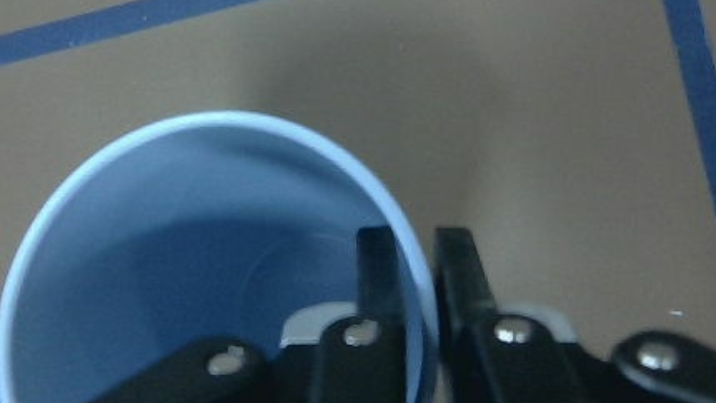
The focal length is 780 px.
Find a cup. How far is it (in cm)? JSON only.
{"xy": [210, 223], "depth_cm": 19.9}
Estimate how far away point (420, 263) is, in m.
0.143
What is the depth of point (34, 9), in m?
0.255
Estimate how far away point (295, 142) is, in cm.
16.3
